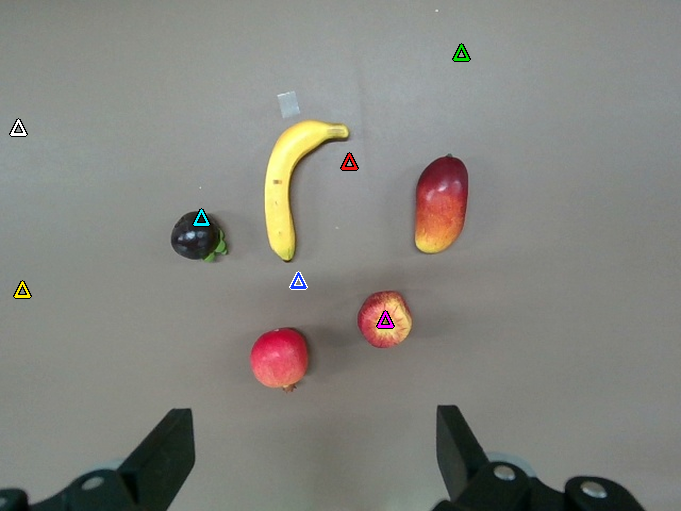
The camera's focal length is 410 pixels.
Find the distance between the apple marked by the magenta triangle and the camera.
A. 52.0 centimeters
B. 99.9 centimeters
A
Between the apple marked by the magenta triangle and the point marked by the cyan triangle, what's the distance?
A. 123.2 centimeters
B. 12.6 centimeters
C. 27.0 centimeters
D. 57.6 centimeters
C
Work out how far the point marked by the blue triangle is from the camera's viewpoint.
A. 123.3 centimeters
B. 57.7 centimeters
B
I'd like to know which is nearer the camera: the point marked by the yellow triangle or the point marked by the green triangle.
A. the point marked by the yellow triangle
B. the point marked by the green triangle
B
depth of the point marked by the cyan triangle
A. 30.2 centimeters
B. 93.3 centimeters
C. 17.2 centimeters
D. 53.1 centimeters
D
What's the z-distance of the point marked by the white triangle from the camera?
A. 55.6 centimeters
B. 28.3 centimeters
A
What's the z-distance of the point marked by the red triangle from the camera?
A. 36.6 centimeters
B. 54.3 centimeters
B
